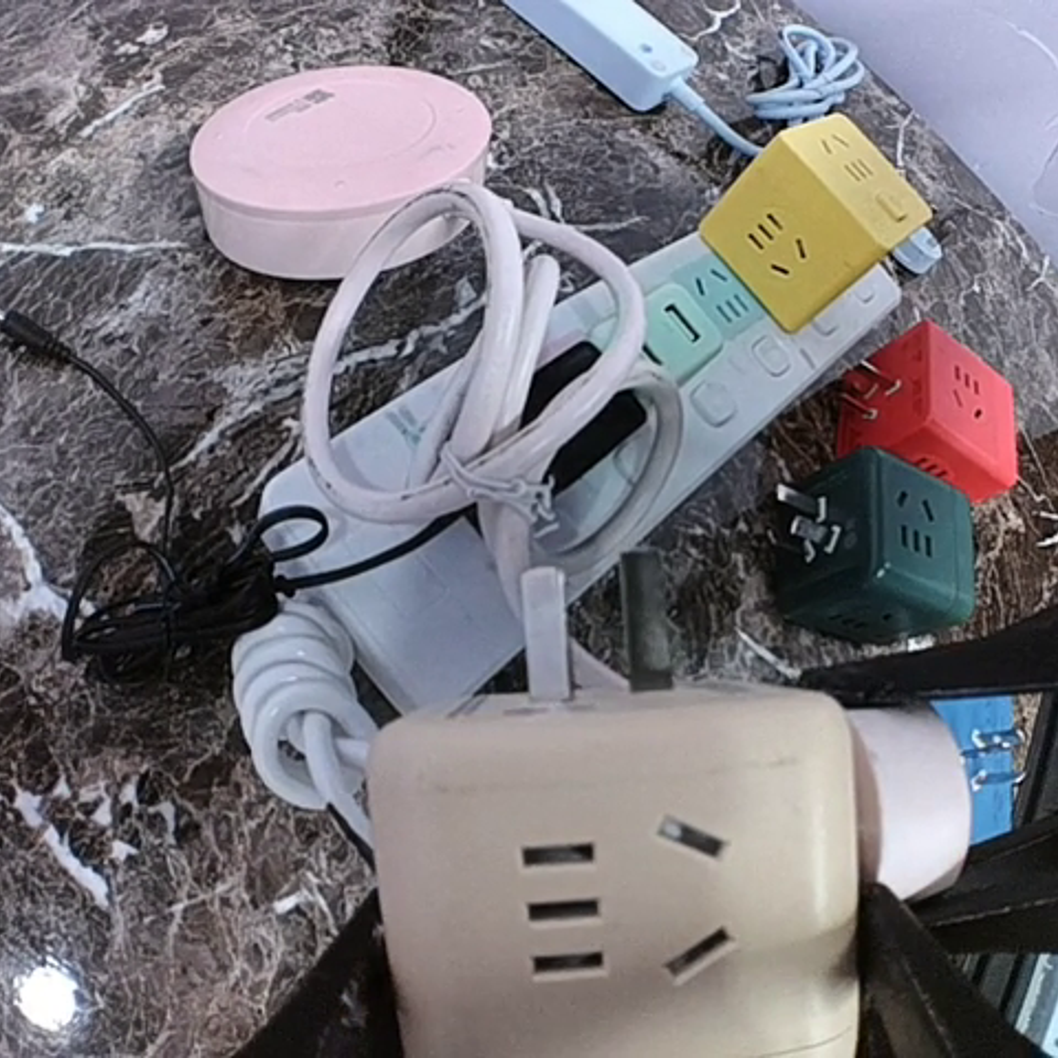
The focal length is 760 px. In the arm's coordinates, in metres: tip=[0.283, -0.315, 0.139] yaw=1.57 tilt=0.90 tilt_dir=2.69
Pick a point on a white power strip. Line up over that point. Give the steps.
White power strip: pixel (435, 629)
Going straight down, the gripper lands at: (651, 932)
Error right in the image ≈ -0.009 m
Error up in the image ≈ 0.062 m
Image right, in the arm's axes = (cos(yaw), sin(yaw)) = (cos(1.57), sin(1.57)) = (0.001, 1.000)
Image up, in the arm's axes = (-sin(yaw), cos(yaw)) = (-1.000, 0.001)
Move = error right * image right + error up * image up = -0.009 * (0.001, 1.000) + 0.062 * (-1.000, 0.001) = (-0.062, -0.009) m
Target = tip + move = (0.283, -0.315) + (-0.062, -0.009) = (0.221, -0.324) m
Distance to move = sqrt((-0.062)^2 + (-0.009)^2) = 0.063 m
Lined up before moving (within 0.02 m)? 0.063 >= 0.02, so no
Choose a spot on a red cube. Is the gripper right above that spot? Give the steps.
Red cube: pixel (924, 402)
Going straight down, the gripper lands at: (651, 932)
Error right in the image ≈ 0.167 m
Error up in the image ≈ 0.164 m
Image right, in the arm's axes = (cos(yaw), sin(yaw)) = (cos(1.57), sin(1.57)) = (0.001, 1.000)
Image up, in the arm's axes = (-sin(yaw), cos(yaw)) = (-1.000, 0.001)
Move = error right * image right + error up * image up = 0.167 * (0.001, 1.000) + 0.164 * (-1.000, 0.001) = (-0.164, 0.167) m
Target = tip + move = (0.283, -0.315) + (-0.164, 0.167) = (0.119, -0.148) m
Distance to move = sqrt((-0.164)^2 + 0.167^2) = 0.234 m
Lined up (within 0.02 m)? 0.234 >= 0.02, so no
